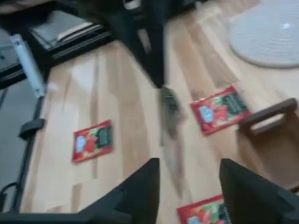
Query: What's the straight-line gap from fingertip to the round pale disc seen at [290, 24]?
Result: 40.8cm
